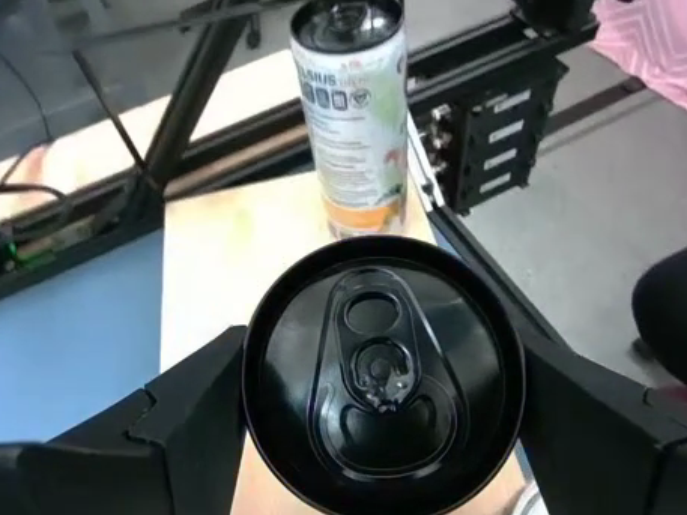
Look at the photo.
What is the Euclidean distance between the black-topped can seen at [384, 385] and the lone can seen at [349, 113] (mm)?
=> 210 millimeters
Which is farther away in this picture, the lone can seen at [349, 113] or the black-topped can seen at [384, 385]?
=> the lone can
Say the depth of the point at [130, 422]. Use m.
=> 0.063 meters
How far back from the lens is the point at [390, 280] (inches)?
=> 3.8 inches
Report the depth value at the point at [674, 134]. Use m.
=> 1.556 meters
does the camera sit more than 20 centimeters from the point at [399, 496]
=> no
